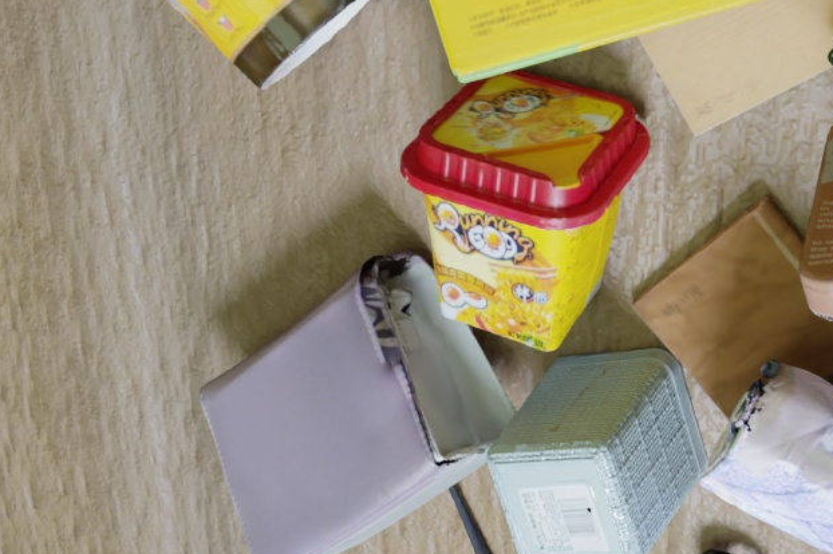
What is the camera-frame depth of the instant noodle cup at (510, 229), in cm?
68.9
